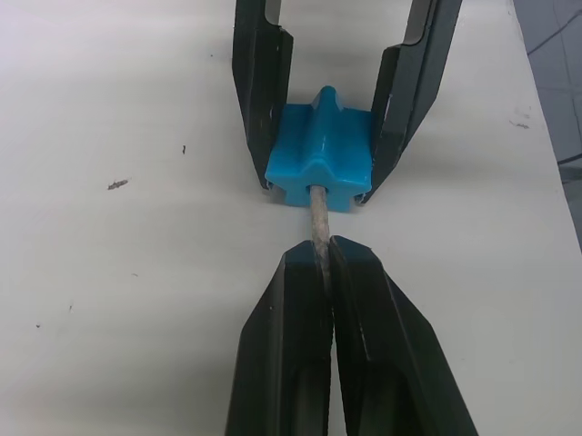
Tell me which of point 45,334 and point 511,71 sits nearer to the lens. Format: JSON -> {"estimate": "point 45,334"}
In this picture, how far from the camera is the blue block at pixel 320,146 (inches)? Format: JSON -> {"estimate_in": 4.0}
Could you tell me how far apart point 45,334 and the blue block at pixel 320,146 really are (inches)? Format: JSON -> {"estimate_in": 3.8}
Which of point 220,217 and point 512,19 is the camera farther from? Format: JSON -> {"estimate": "point 512,19"}
